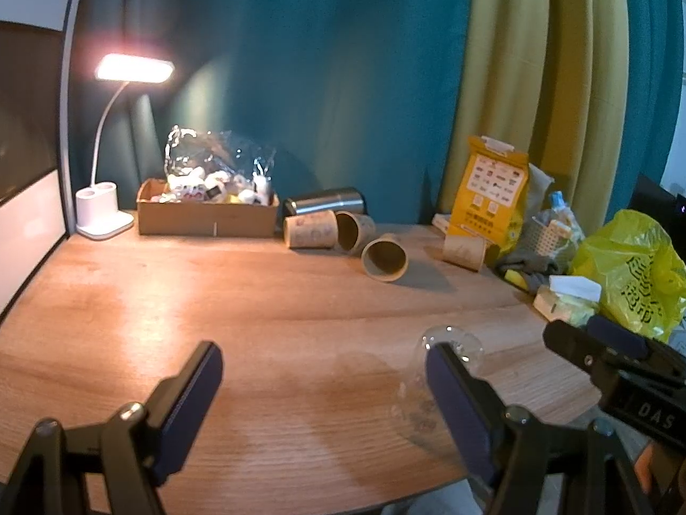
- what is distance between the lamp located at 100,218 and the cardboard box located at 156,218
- My estimate is 125 millimetres.
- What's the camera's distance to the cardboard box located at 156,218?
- I'd estimate 524 millimetres.
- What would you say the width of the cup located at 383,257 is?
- 77 millimetres, roughly.
